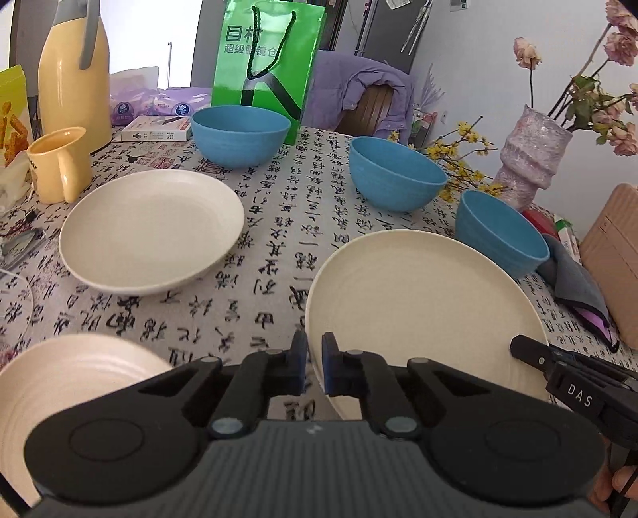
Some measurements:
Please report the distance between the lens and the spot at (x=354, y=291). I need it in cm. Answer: 21.1 centimetres
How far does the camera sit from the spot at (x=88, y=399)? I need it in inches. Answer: 5.7 inches
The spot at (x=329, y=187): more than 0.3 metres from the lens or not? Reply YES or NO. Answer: YES
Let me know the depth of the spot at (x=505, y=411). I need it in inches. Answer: 2.2 inches
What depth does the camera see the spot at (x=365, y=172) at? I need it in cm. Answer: 35.4 centimetres
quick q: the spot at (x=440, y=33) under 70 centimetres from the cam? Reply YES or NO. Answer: NO
